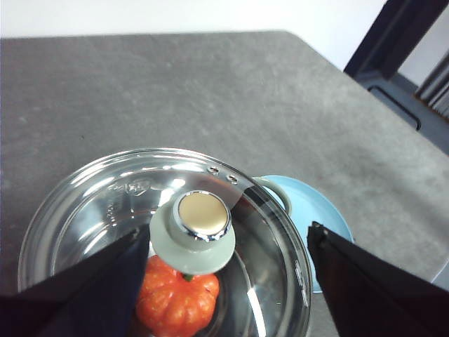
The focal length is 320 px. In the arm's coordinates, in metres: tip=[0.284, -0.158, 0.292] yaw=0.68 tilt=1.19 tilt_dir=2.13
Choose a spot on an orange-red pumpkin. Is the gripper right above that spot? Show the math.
Orange-red pumpkin: pixel (176, 298)
Where the gripper would land: below the image
Gap right in the image ≈ 0.001 m
Gap up in the image ≈ 0.046 m
Image right, in the arm's axes = (cos(yaw), sin(yaw)) = (cos(0.68), sin(0.68)) = (0.778, 0.629)
Image up, in the arm's axes = (-sin(yaw), cos(yaw)) = (-0.629, 0.778)
Move = gap right × image right + gap up × image up = 0.001 × (0.778, 0.629) + 0.046 × (-0.629, 0.778) = (-0.028, 0.036) m
Target = tip + move = (0.284, -0.158) + (-0.028, 0.036) = (0.256, -0.122) m
Length of the move = √((-0.028)² + 0.036²) = 0.046 m
Lined up (within 0.02 m)? 0.046 ≥ 0.02, so no
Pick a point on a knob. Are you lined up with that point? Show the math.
Knob: pixel (193, 235)
Where the gripper would land: below the image
Gap right in the image ≈ -0.002 m
Gap up in the image ≈ 0.057 m
Image right, in the arm's axes = (cos(yaw), sin(yaw)) = (cos(0.68), sin(0.68)) = (0.778, 0.629)
Image up, in the arm's axes = (-sin(yaw), cos(yaw)) = (-0.629, 0.778)
Move = gap right × image right + gap up × image up = -0.002 × (0.778, 0.629) + 0.057 × (-0.629, 0.778) = (-0.037, 0.043) m
Target = tip + move = (0.284, -0.158) + (-0.037, 0.043) = (0.247, -0.115) m
Length of the move = √((-0.037)² + 0.043²) = 0.057 m
Lined up (within 0.02 m)? 0.057 ≥ 0.02, so no
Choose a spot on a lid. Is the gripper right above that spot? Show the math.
Lid: pixel (106, 203)
Where the gripper would land: below the image
Gap right in the image ≈ -0.081 m
Gap up in the image ≈ 0.132 m
Image right, in the arm's axes = (cos(yaw), sin(yaw)) = (cos(0.68), sin(0.68)) = (0.778, 0.629)
Image up, in the arm's axes = (-sin(yaw), cos(yaw)) = (-0.629, 0.778)
Move = gap right × image right + gap up × image up = -0.081 × (0.778, 0.629) + 0.132 × (-0.629, 0.778) = (-0.146, 0.052) m
Target = tip + move = (0.284, -0.158) + (-0.146, 0.052) = (0.138, -0.106) m
Length of the move = √((-0.146)² + 0.052²) = 0.155 m
Lined up (within 0.02 m)? 0.155 ≥ 0.02, so no
